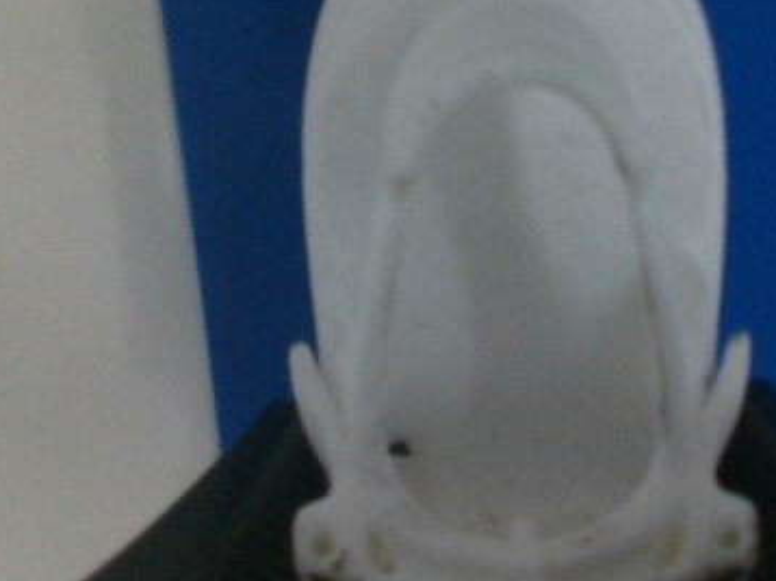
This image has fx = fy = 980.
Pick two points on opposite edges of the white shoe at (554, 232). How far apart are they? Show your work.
True size: about 5.8 cm
Endpoints: (307, 238), (721, 229)
Apparent size = sqrt((721 - 307)^2 + (238 - 229)^2) = 414 px
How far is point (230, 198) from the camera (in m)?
0.157
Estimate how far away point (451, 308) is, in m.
0.118
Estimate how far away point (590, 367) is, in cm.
12.0
